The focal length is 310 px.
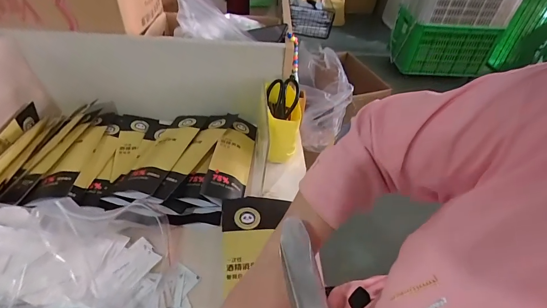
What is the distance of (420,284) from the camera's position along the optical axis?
24.0cm

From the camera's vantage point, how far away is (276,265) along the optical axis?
14.64 inches

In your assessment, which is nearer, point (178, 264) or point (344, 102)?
point (178, 264)

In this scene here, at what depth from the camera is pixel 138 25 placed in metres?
0.63

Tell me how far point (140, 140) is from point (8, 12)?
0.33 meters

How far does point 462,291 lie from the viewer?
0.22 metres

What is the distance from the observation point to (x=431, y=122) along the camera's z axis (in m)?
0.31

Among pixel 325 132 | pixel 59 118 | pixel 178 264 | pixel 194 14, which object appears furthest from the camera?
pixel 325 132

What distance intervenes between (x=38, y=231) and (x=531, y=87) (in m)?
0.60

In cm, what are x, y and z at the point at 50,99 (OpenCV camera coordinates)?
(-48.3, -11.9, 67.6)

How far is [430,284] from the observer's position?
9.22 inches

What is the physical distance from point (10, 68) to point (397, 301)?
0.73m

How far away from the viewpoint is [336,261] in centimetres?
106.5

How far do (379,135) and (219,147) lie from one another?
0.34 m

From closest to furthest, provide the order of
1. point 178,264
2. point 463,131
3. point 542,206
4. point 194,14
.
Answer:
point 542,206 → point 463,131 → point 178,264 → point 194,14

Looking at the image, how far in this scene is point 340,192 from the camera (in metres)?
0.39

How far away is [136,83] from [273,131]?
337 millimetres

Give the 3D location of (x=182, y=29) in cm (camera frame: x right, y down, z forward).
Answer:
(-18.8, -25.6, 64.3)

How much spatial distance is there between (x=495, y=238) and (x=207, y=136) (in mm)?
523

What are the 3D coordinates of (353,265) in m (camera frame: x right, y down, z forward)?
(0.275, 0.383, 1.071)

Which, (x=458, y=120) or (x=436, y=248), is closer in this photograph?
(x=436, y=248)

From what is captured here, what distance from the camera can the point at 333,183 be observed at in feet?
1.27

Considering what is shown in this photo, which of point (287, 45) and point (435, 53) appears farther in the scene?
point (435, 53)
